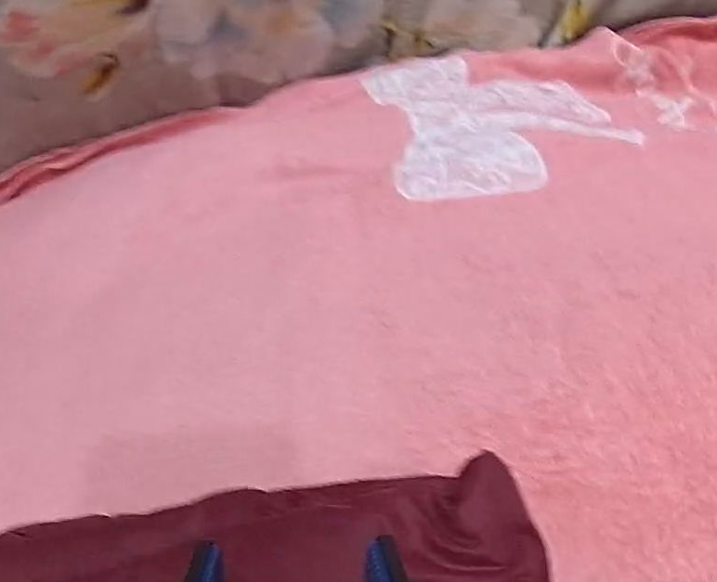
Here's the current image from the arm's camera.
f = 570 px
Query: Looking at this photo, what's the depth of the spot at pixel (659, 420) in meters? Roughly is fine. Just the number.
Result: 0.20
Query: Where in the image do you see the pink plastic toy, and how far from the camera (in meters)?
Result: pink plastic toy not found
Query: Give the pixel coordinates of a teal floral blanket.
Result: teal floral blanket not found
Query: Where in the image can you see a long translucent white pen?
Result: long translucent white pen not visible
